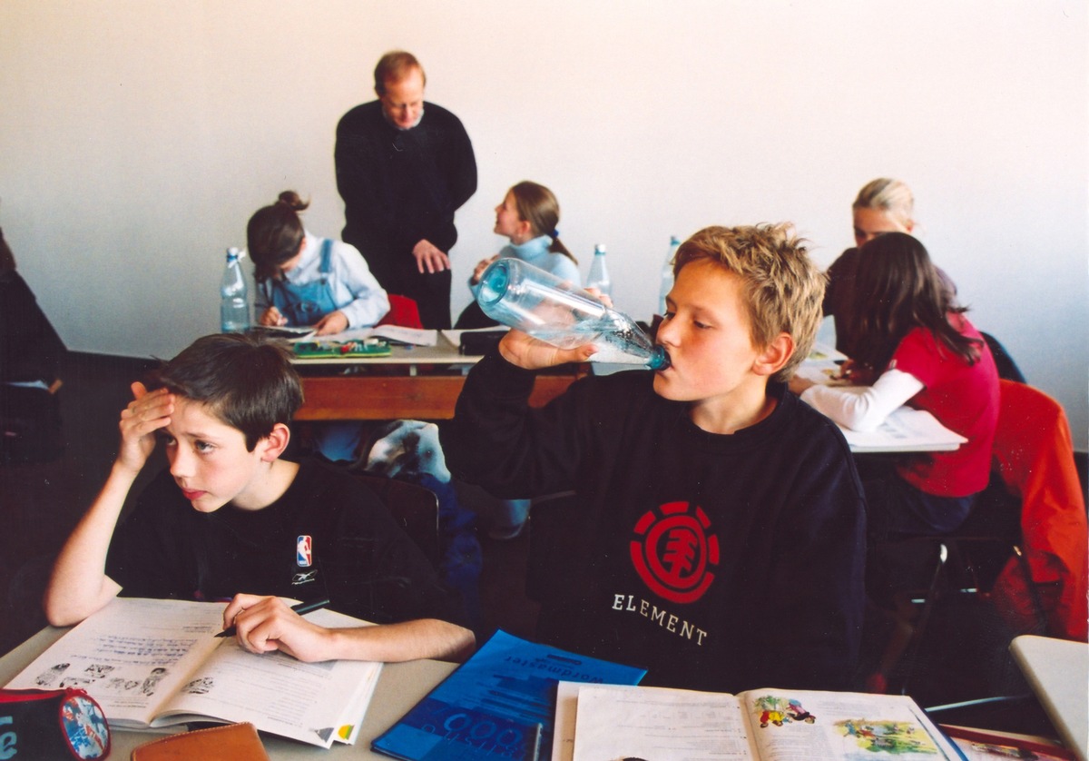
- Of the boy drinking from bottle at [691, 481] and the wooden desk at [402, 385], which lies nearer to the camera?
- The boy drinking from bottle
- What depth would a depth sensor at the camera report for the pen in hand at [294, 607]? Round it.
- 1.0 metres
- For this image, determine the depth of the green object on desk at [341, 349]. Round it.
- 2.0 metres
